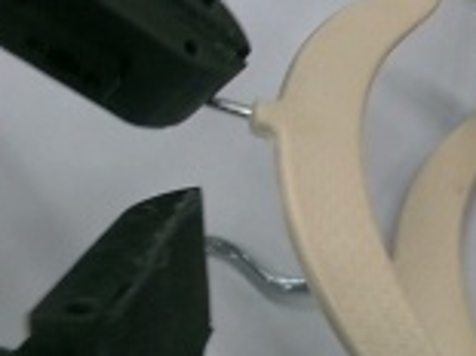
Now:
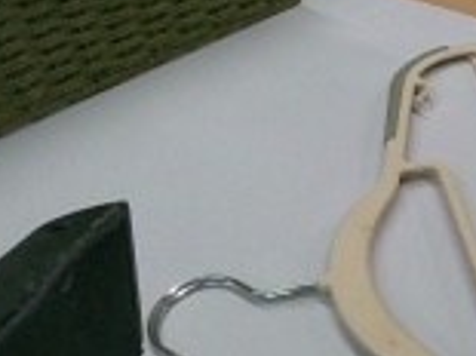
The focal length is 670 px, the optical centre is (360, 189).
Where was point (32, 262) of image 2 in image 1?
on the gripper
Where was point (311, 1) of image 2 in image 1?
out of view
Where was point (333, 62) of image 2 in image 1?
out of view
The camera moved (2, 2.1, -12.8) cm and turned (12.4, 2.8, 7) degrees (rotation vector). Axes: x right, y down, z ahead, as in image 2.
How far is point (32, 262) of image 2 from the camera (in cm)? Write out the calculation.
In image 1: it moves with the camera, so can't triangulate
Depth ≈ 7.7 cm
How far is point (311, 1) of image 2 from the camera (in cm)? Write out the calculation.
In image 1: out of view, so can't triangulate
Depth ≈ 56.5 cm
